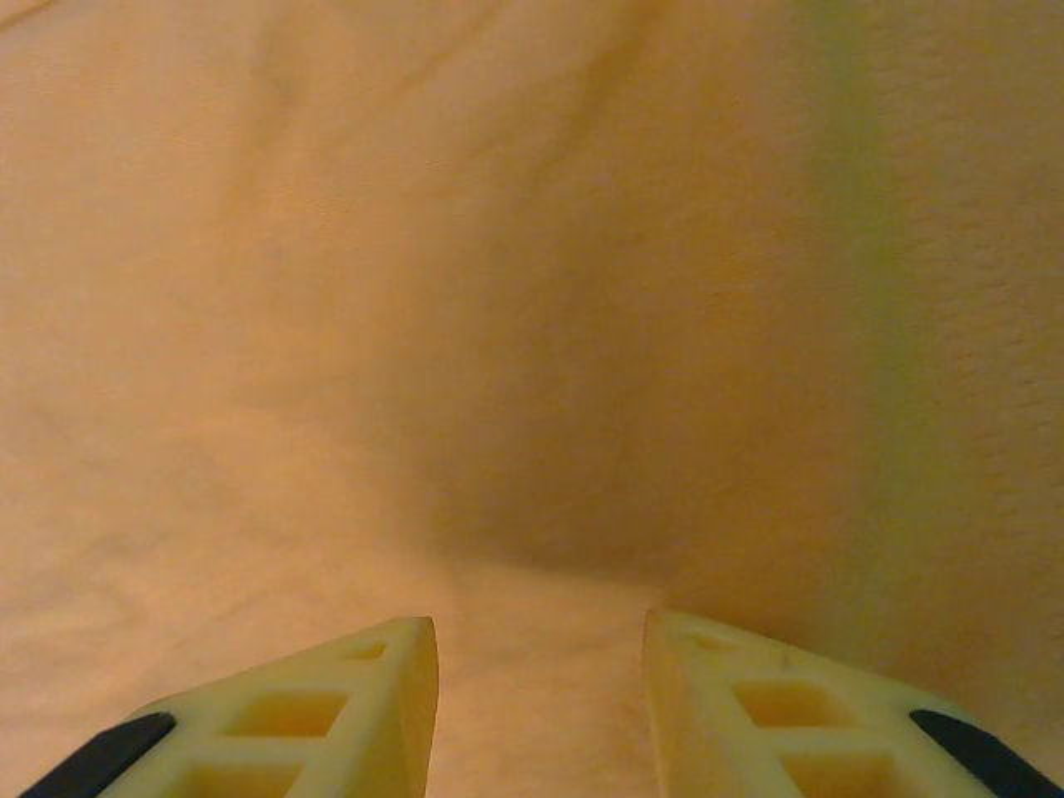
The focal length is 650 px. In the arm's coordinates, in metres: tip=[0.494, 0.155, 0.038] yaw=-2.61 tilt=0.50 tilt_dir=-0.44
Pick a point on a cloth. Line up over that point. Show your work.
Cloth: pixel (522, 323)
Where the gripper would land: (568, 609)
Offset right in the image ≈ -0.007 m
Offset up in the image ≈ 0.048 m
Image right, in the arm's axes = (cos(yaw), sin(yaw)) = (cos(-2.61), sin(-2.61)) = (-0.862, -0.507)
Image up, in the arm's axes = (-sin(yaw), cos(yaw)) = (0.507, -0.862)
Move = offset right · image right + offset up · image up = -0.007 · (-0.862, -0.507) + 0.048 · (0.507, -0.862) = (0.030, -0.038) m
Target = tip + move = (0.494, 0.155) + (0.030, -0.038) = (0.524, 0.117) m
Distance to move = √(0.030² + (-0.038)²) = 0.048 m
Already lined up (within 0.02 m)? 0.048 ≥ 0.02, so no
